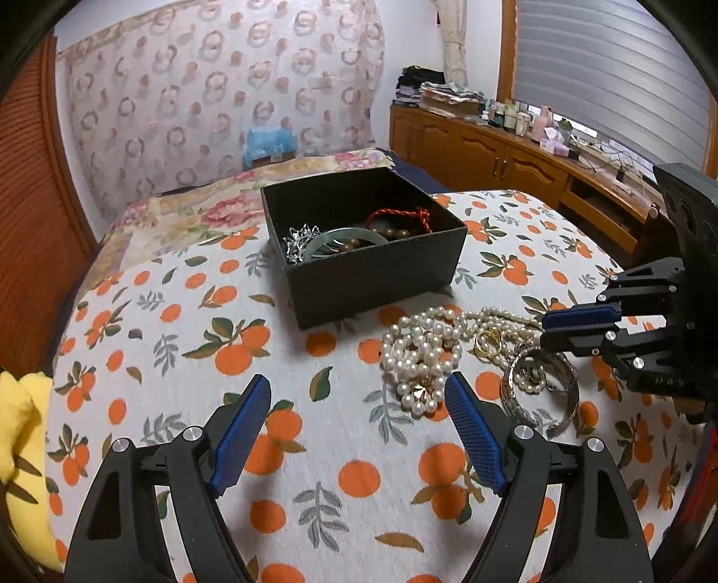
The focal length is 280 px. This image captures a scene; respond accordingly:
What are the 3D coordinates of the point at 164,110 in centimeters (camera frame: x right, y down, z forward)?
(-127.2, -127.0, 111.5)

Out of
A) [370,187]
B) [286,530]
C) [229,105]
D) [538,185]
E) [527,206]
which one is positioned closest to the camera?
[286,530]

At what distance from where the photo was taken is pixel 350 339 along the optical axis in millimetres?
183

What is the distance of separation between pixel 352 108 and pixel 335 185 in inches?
77.35

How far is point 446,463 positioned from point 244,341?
149 millimetres

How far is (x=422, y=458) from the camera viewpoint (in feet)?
0.424

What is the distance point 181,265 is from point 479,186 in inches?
63.29

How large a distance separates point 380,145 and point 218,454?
2.387m

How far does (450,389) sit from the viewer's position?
0.357ft

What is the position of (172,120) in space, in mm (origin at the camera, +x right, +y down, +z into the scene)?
(-1225, -1216, 1199)

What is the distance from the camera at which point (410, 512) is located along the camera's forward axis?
4.27 inches

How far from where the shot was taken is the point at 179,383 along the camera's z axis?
153 millimetres

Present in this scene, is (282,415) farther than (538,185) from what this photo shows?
No

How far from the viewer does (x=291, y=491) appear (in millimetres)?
115

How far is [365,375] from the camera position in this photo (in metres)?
0.165

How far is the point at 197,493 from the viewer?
4.8cm

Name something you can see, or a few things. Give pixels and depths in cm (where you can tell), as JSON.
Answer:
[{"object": "black box", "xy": [372, 274], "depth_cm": 17.3}, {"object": "pearl necklace", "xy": [421, 354]}, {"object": "silver comb", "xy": [299, 238], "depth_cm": 23.6}, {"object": "yellow plush toy", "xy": [20, 431]}, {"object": "red cord", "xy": [403, 215]}, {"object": "tabletop", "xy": [148, 359], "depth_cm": 16.2}]

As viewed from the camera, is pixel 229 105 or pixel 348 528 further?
pixel 229 105
